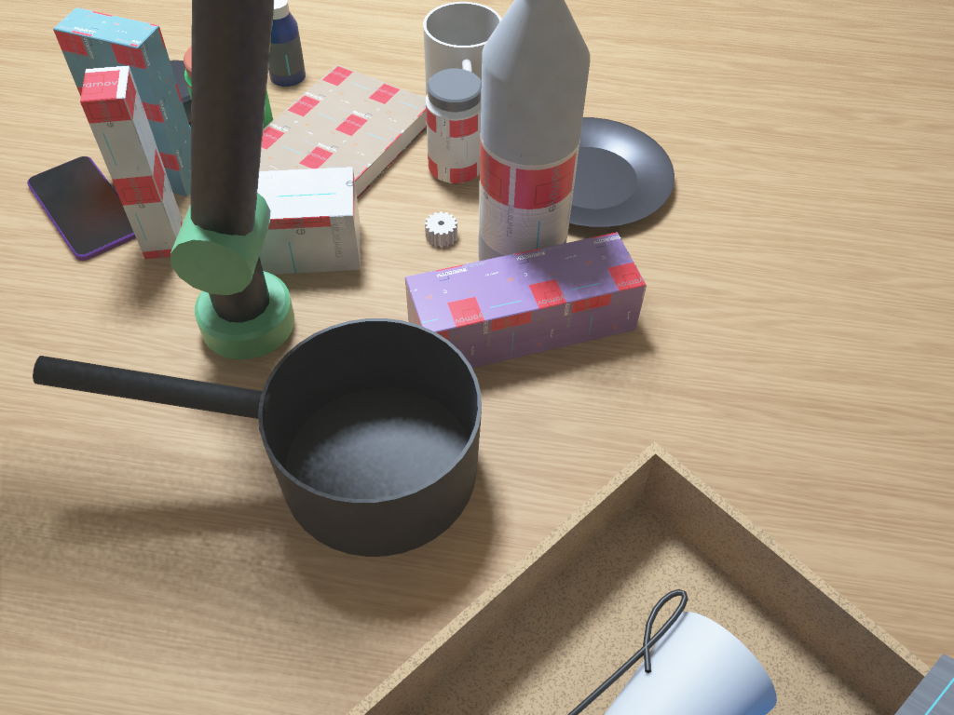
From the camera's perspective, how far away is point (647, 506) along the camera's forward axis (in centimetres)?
73.2

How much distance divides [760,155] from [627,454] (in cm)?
43.8

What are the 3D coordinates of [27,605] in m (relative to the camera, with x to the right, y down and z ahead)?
(-0.343, 0.189, 0.679)

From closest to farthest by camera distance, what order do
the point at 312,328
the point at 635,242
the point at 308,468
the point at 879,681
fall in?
the point at 879,681 → the point at 308,468 → the point at 312,328 → the point at 635,242

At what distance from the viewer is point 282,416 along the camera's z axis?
0.732m

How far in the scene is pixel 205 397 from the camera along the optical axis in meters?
0.675

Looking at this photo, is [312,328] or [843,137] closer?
[312,328]

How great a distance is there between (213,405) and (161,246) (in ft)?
0.916

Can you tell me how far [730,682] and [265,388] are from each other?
0.393m

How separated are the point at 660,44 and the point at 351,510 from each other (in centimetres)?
77.9

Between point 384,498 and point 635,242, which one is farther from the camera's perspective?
point 635,242

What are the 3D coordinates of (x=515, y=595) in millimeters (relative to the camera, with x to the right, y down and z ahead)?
(28, 172, 644)

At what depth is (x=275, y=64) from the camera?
104.8 centimetres

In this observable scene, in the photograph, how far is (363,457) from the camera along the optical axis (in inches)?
29.78

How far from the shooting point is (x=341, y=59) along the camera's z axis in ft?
3.628

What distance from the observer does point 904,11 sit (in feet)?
3.888

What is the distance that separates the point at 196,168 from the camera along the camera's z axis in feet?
2.194
